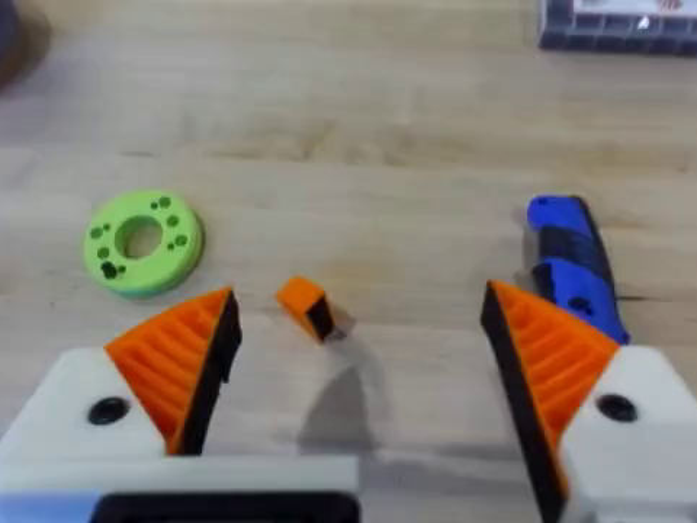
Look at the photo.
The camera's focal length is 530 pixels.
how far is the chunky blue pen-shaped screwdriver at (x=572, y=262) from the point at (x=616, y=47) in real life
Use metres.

Around 0.235 metres.

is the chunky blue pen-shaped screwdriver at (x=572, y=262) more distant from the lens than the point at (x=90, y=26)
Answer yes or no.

No.

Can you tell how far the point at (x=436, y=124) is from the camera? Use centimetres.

Around 46.2 centimetres.

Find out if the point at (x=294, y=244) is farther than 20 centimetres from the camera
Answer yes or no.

Yes.

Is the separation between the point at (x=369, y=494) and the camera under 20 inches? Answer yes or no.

Yes.

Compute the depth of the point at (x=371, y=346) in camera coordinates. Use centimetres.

Around 39.3 centimetres.

